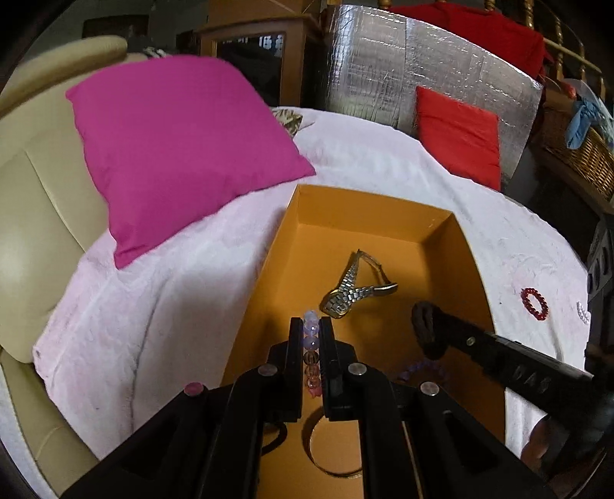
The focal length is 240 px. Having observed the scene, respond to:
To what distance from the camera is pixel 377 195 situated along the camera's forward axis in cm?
25.7

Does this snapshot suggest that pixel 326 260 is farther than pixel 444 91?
No

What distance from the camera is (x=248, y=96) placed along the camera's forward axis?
358 mm

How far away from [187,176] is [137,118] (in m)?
0.13

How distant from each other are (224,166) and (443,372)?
0.36m

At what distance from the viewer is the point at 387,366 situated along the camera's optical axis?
0.18 meters

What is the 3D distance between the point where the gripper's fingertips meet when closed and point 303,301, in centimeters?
9.5

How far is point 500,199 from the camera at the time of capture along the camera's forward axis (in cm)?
51.1

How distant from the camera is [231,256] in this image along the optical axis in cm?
27.1

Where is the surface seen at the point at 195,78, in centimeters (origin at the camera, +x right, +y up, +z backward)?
(-19.3, 32.2, -28.1)

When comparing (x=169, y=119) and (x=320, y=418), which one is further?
(x=169, y=119)

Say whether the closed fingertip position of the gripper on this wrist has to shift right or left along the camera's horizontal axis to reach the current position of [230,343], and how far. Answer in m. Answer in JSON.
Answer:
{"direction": "left", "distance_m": 0.068}

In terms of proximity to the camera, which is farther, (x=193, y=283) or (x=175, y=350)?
(x=193, y=283)

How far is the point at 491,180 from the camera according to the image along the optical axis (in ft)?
2.19

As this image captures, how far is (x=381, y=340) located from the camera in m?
0.20

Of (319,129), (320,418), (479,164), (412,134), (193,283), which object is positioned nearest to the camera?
(320,418)

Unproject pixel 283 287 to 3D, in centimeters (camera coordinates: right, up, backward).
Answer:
(-2.2, -2.4, -23.6)

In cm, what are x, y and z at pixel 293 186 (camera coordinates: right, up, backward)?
(-2.2, 13.6, -40.4)

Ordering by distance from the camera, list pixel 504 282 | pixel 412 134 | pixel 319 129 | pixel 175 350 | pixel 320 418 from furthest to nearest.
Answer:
pixel 412 134 → pixel 319 129 → pixel 504 282 → pixel 175 350 → pixel 320 418

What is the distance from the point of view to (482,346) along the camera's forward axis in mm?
99

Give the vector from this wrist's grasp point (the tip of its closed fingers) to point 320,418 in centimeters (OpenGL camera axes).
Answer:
(1.1, -8.2, -2.0)

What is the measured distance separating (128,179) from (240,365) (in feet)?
0.85

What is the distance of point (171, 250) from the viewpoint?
0.27 meters

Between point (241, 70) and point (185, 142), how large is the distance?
2.221 ft

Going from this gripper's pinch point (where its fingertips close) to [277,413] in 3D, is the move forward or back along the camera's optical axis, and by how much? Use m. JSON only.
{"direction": "back", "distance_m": 0.068}

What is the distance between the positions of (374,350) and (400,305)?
0.194ft

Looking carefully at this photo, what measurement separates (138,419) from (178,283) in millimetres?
154
